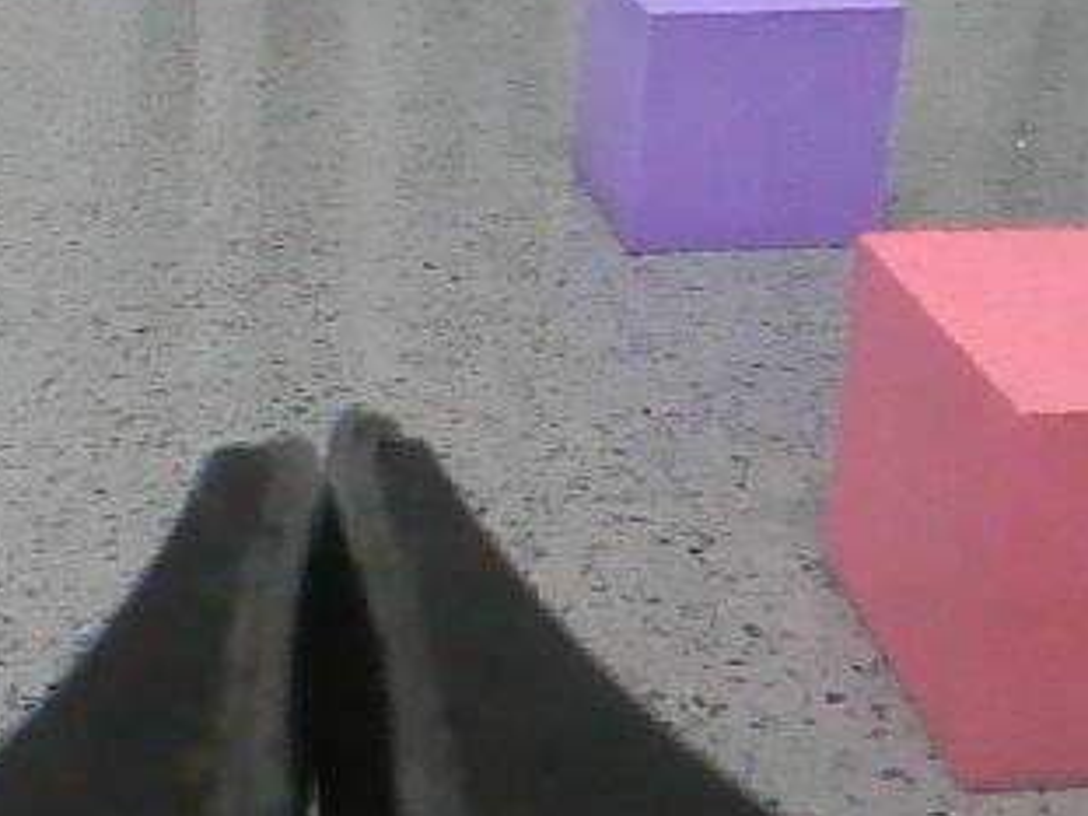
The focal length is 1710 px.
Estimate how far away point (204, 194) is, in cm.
44.8
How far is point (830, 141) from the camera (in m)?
0.404
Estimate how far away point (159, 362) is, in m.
0.358
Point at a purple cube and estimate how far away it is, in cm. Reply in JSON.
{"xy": [743, 68], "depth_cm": 39.5}
